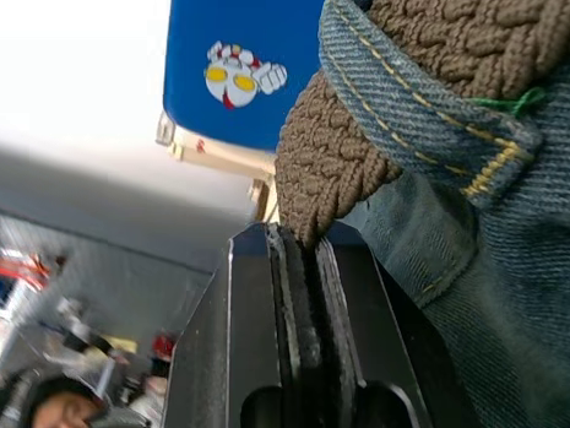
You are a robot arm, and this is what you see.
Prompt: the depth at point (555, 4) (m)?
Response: 0.060 metres.

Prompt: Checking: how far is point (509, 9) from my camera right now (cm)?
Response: 6.4 centimetres.

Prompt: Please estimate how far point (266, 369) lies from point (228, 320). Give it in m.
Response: 0.008 metres.

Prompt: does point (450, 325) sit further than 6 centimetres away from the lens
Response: Yes.

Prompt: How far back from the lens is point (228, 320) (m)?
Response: 0.065 metres.

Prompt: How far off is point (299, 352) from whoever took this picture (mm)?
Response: 65 millimetres.

